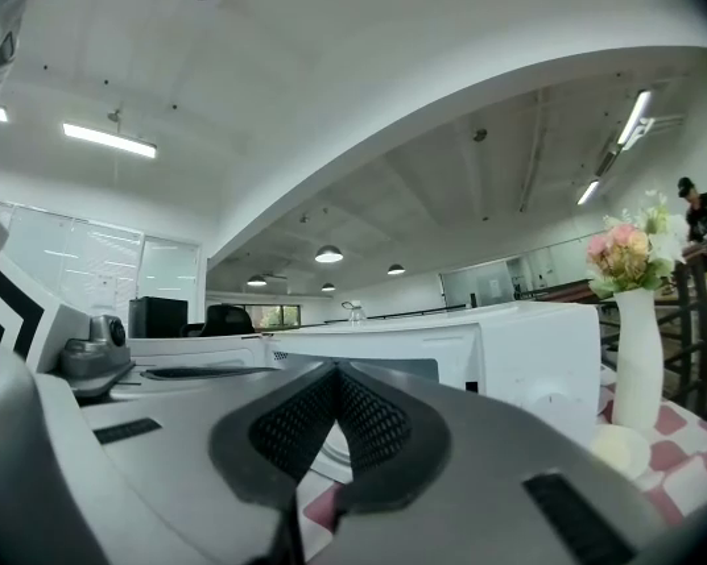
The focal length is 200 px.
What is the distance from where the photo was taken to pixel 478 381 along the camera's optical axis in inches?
6.58

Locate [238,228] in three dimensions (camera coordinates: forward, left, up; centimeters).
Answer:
(222.6, 145.8, 67.1)

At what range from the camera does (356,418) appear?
0.294 feet

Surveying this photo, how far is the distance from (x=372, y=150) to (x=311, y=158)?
54.4 cm

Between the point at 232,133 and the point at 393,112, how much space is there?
7.255 ft

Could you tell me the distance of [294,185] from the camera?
1564 millimetres

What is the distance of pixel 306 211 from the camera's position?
354.7 centimetres

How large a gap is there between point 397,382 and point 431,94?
4.919ft

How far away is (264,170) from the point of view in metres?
1.936

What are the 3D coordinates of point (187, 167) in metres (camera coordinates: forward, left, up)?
(2.261, 2.619, 1.788)

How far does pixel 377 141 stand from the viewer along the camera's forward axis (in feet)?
3.853

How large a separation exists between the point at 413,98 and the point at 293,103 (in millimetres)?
1491

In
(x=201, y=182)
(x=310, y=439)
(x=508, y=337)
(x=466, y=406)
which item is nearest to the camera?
(x=466, y=406)

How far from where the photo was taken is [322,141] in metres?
1.405

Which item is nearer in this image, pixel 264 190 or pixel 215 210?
pixel 264 190

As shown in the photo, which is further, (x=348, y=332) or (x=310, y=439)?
(x=348, y=332)

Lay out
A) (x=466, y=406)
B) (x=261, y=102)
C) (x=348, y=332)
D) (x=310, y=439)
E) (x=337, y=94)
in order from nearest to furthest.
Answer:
(x=466, y=406), (x=310, y=439), (x=348, y=332), (x=337, y=94), (x=261, y=102)

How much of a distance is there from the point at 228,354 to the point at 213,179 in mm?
3656

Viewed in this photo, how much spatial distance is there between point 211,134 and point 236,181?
745mm

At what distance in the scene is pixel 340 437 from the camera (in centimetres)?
31.7

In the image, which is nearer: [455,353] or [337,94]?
[455,353]

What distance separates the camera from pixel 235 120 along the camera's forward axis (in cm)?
176.1

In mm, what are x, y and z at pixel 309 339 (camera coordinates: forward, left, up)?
(286, 65, -85)
